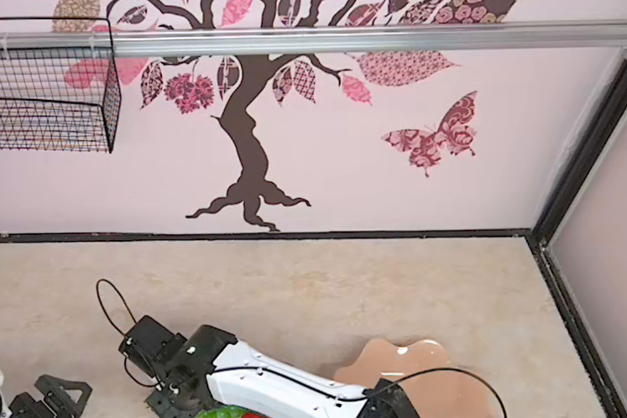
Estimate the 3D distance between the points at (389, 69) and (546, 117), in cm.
31.9
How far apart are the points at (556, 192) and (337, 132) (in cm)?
45.7
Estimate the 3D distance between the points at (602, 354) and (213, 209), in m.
0.775
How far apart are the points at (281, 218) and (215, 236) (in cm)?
14.0
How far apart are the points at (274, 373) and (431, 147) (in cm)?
68.8
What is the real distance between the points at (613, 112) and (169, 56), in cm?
75.1
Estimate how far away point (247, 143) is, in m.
1.123
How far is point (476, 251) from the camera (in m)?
1.221
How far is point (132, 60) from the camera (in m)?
0.989
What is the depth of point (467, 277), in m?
1.170
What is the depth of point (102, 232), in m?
1.273
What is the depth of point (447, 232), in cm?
122.1
